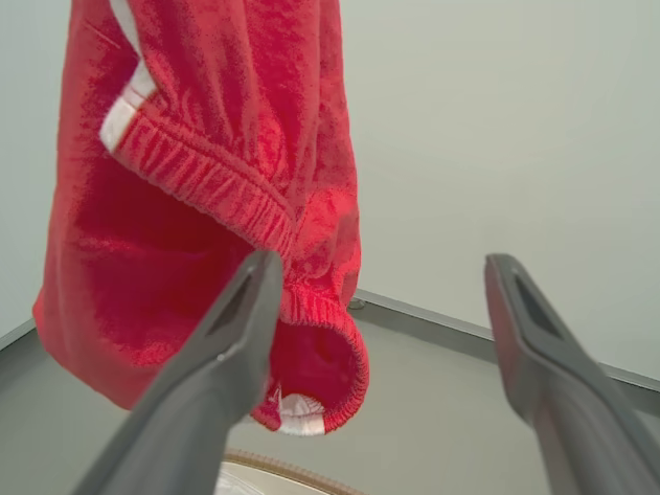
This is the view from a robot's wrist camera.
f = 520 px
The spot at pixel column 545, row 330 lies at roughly 8.1 centimetres from the camera.
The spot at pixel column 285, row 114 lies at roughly 14.5 centimetres from the camera.
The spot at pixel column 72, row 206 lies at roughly 13.3 centimetres from the camera.
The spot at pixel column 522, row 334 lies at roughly 8.0 centimetres from the camera.
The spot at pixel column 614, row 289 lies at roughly 67.4 centimetres from the camera.
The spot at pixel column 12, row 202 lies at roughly 69.5 centimetres from the camera.
